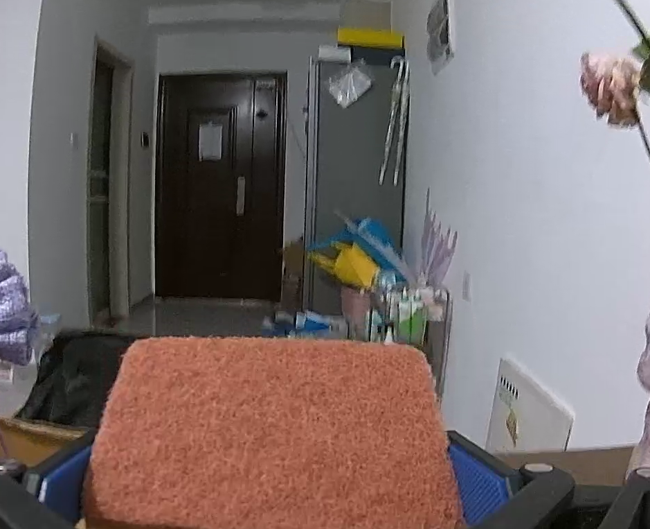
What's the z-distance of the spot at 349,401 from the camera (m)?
0.13
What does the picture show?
A fuzzy orange block-like object sits between black and blue gripper jaws, with a dark door, a tall grey cabinet-like unit and assorted clutter in the room behind it.
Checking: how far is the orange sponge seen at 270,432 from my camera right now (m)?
0.12
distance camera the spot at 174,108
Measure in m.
4.50
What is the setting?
A home entryway or hallway
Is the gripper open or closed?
Open, around an object
